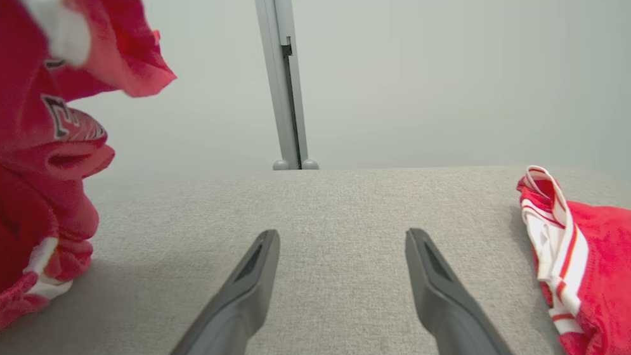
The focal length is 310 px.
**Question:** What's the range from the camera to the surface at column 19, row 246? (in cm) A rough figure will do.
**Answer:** 20 centimeters.

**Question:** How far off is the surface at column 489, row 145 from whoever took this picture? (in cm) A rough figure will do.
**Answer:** 71 centimeters.

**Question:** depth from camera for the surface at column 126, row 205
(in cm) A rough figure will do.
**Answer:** 38 centimeters.

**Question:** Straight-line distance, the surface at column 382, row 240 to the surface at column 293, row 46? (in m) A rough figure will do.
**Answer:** 0.54 meters.

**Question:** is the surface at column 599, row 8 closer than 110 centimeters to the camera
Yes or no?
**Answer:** Yes.

